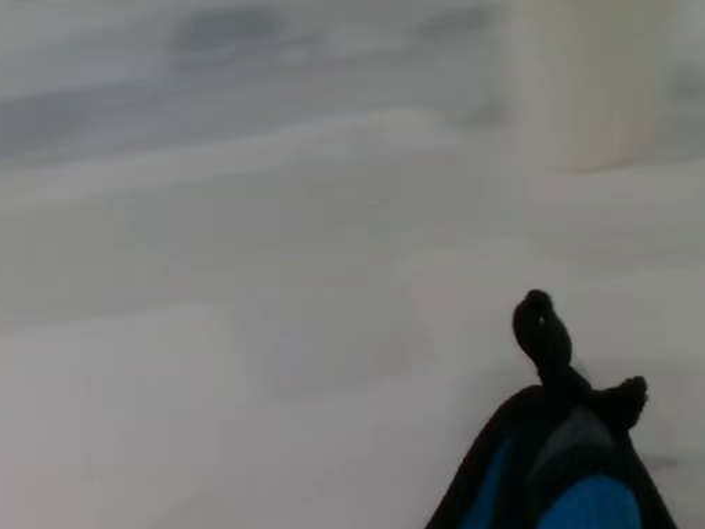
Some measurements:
Need depth of the cup at x=595, y=44 from the camera. [inches] Just the number.

10.7

I need the actual distance from the spot at pixel x=107, y=448 to the spot at pixel x=76, y=264, not the on-screen one. [inches] Just the number.

3.5

Guess how far the spot at pixel x=53, y=7 is from the lens. [inches] Just the number.

18.7

What depth would a depth sensor at the camera report for the spot at pixel x=76, y=264? [inches] Just the number.

12.6

How far off is the spot at pixel x=581, y=39 from whoever took this picture? [inches] Just the number.

10.7

i need the depth for the spot at pixel x=107, y=448
[inches] Just the number.

10.2

Depth to the spot at pixel x=665, y=337, please. [inches] Just the number.

10.2

The spot at pixel x=257, y=42: less than 10 inches from camera? Reply YES or NO.

NO

